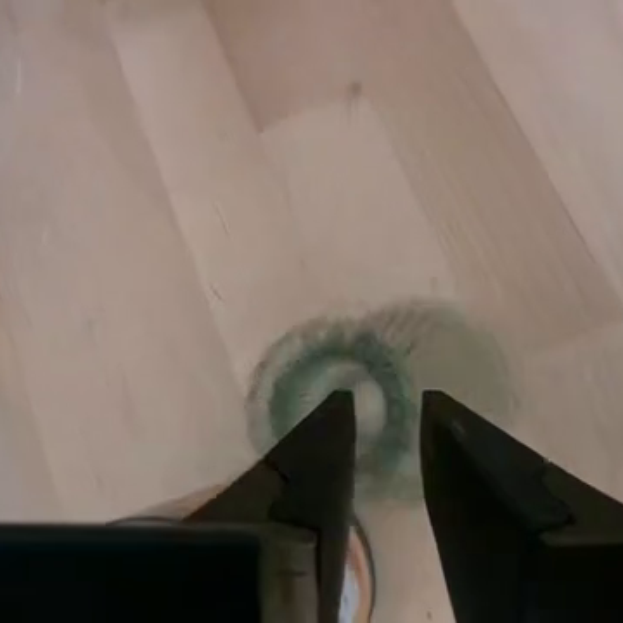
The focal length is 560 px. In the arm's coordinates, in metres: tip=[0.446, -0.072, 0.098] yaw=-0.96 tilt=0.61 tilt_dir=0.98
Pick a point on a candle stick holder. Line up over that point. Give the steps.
Candle stick holder: pixel (378, 385)
Going straight down, the gripper lands at: (430, 426)
Error right in the picture ≈ -0.019 m
Error up in the picture ≈ 0.015 m
Picture right, in the arm's axes = (cos(yaw), sin(yaw)) = (cos(-0.96), sin(-0.96)) = (0.574, -0.819)
Picture up, in the arm's axes = (-sin(yaw), cos(yaw)) = (0.819, 0.574)
Move = error right · picture right + error up · picture up = -0.019 · (0.574, -0.819) + 0.015 · (0.819, 0.574) = (0.001, 0.024) m
Goal = tip + move = (0.446, -0.072) + (0.001, 0.024) = (0.447, -0.048) m
Distance to move = √(0.001² + 0.024²) = 0.024 m
Already lined up (within 0.02 m)? 0.024 ≥ 0.02, so no
